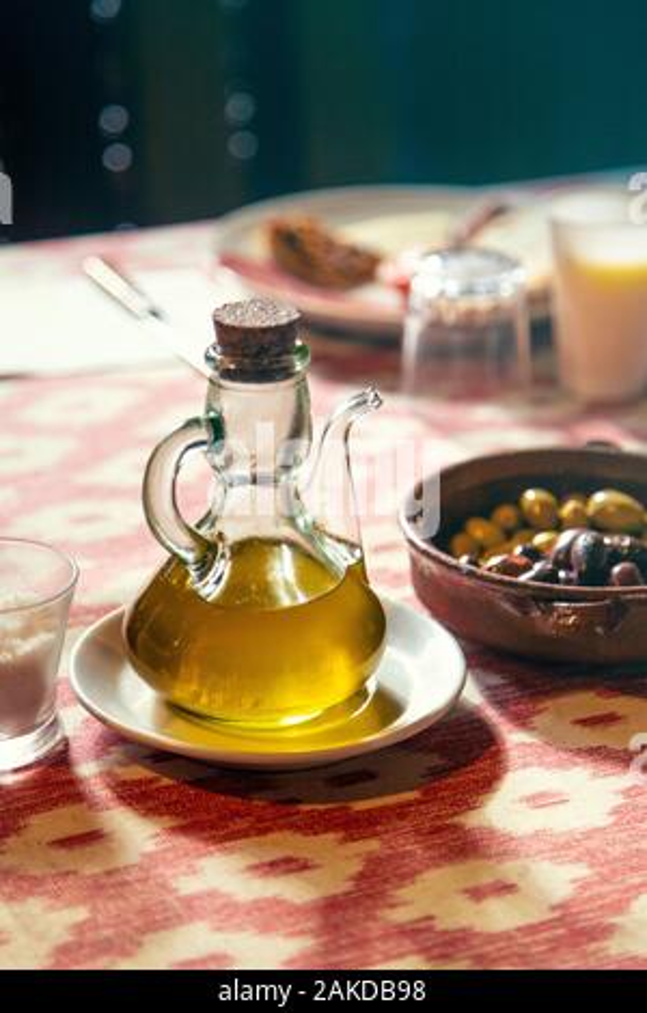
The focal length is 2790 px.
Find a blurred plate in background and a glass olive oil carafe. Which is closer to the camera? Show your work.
Blurred plate in background: at (380, 233), depth ≈ 177.6 cm
Glass olive oil carafe: at (259, 542), depth ≈ 111.6 cm
Depths: 111.6 < 177.6
Closer to the camera: glass olive oil carafe
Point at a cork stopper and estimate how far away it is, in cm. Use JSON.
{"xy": [255, 330], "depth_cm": 107.8}
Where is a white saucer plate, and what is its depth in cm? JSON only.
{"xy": [318, 742], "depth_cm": 110.3}
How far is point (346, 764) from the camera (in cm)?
110.8
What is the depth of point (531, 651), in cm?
116.6
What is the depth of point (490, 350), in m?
1.539
